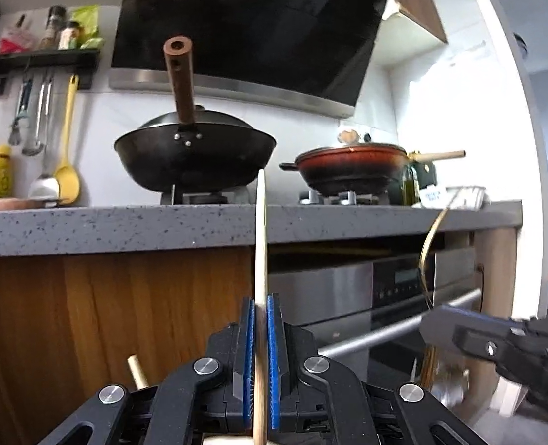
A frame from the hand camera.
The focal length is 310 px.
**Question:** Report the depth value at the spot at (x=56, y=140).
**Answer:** 670 millimetres

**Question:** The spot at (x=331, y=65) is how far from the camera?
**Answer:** 983 millimetres

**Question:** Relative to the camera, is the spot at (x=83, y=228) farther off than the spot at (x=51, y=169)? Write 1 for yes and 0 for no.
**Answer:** 0

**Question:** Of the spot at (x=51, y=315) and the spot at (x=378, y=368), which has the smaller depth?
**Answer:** The spot at (x=51, y=315)

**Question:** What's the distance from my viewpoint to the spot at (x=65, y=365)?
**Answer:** 248 millimetres

